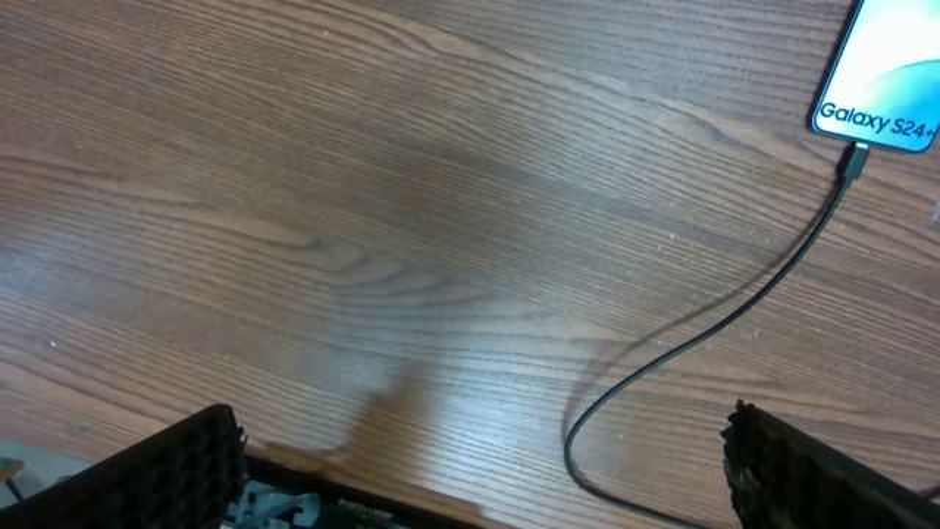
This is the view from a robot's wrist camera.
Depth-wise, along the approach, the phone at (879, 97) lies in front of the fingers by 0.241 m.
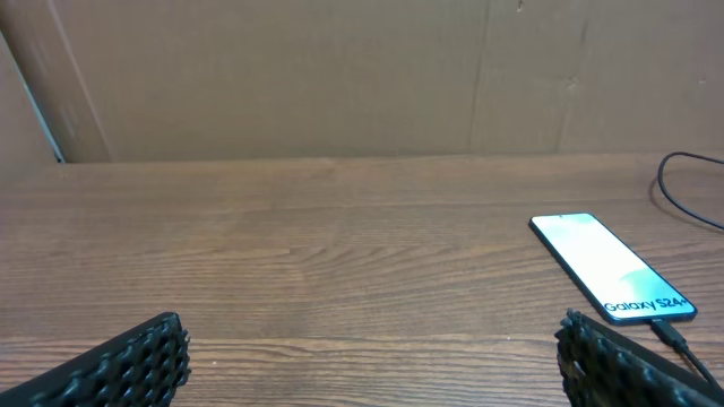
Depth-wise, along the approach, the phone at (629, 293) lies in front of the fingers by 0.183 m.
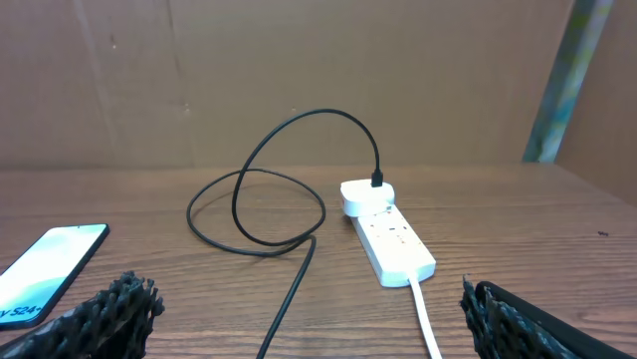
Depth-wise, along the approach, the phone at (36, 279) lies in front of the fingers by 0.188 m.
